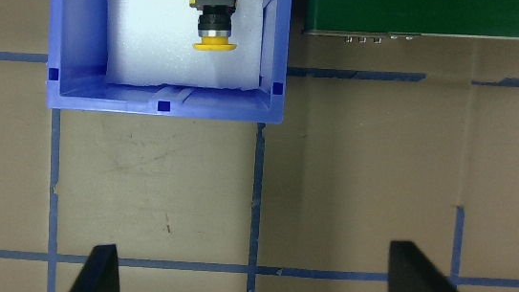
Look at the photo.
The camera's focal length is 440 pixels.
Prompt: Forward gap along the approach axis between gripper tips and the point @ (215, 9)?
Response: 22.4 cm

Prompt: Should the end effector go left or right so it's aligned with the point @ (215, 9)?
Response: left

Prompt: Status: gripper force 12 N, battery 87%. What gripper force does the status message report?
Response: 12 N

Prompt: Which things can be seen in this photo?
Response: Blue bin, yellow-tipped device, green object, tape lines, gripper tips

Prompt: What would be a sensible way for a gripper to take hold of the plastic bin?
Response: Grip it firmly by its rim

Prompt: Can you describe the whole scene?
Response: A tan surface is marked into sections with strips of dark blue tape. A blue plastic bin with a pale lining sits at the upper left, with a black and yellow device over it, and part of a green object shows at the upper right. Two dark gripper tips poke in at the bottom edge.

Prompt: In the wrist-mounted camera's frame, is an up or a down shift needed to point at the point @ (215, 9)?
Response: up

